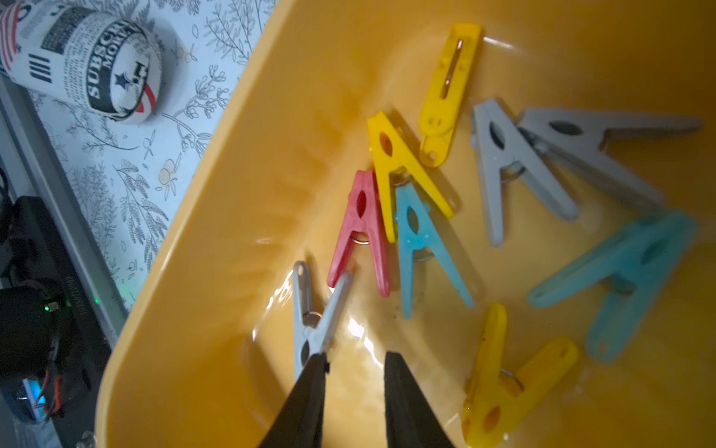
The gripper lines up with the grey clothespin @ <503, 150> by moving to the right.
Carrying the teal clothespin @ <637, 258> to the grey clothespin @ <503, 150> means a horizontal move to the left in the frame.
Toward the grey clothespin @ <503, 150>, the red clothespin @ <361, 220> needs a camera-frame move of 58 mm to the right, 26 mm up and 14 mm back.
